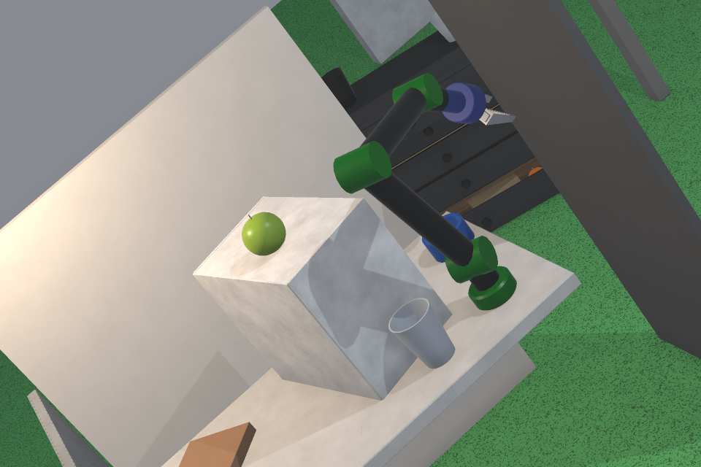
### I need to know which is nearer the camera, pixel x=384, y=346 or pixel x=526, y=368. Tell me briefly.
Pixel x=384, y=346, by the look of it.

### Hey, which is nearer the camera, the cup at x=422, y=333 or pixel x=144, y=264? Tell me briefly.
The cup at x=422, y=333 is closest.

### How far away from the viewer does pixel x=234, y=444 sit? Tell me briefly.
Roughly 2.70 m from the viewpoint.

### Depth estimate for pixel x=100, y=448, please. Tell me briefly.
Roughly 3.08 m from the viewpoint.

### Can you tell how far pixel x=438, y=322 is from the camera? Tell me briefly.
Around 2.51 m.

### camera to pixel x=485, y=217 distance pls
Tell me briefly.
I'd estimate 4.05 m.

